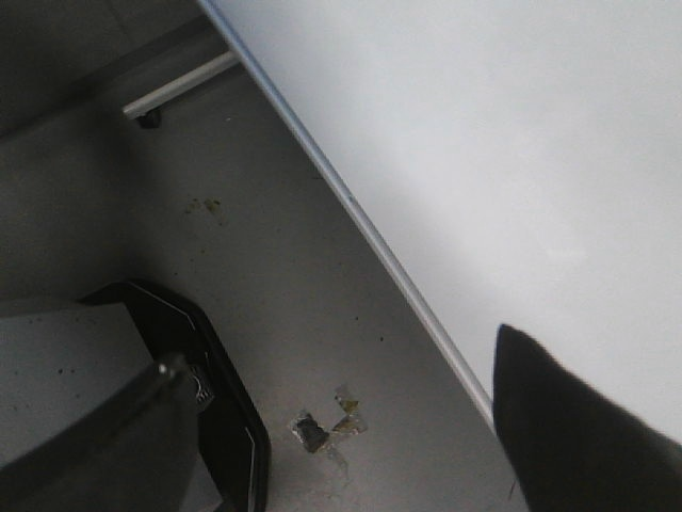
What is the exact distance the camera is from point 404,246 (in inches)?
17.54

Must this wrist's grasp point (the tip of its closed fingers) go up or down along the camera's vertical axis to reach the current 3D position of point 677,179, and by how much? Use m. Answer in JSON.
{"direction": "up", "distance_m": 0.066}

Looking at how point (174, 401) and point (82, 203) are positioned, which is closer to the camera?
point (174, 401)

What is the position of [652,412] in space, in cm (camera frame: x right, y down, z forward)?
(19.6, 10.5, 32.9)

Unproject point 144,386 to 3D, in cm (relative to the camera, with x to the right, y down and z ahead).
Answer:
(-3.4, 2.5, 9.4)

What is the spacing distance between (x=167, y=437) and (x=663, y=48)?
289 mm

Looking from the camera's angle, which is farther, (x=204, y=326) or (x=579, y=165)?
(x=204, y=326)

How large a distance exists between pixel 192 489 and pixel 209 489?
0.048 meters

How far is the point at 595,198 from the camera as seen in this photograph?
314 millimetres

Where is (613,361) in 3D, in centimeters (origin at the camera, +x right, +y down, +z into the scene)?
(17.6, 7.5, 33.8)

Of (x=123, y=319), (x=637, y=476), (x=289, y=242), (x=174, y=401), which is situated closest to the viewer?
(x=637, y=476)

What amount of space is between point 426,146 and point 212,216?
2.762ft

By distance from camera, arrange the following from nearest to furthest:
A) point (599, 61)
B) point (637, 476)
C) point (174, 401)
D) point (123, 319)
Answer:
point (637, 476) → point (174, 401) → point (599, 61) → point (123, 319)

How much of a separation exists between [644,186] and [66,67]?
3.869ft

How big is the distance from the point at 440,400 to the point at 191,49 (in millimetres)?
963

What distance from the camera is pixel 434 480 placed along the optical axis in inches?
40.12

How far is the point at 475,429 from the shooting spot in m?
1.047

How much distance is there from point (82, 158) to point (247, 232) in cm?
40.6

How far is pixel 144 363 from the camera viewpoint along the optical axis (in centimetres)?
85.3

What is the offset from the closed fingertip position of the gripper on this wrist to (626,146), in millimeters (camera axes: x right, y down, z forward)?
(156, -86, 176)

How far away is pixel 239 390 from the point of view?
1017mm

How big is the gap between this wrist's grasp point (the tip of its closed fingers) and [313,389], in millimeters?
982

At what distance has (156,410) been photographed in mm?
91

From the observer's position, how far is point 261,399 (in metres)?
1.054

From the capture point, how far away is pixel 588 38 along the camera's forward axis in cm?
28.8

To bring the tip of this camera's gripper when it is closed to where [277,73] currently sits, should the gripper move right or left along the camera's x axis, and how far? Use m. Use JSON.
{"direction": "left", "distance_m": 0.059}

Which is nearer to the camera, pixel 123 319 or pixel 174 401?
pixel 174 401
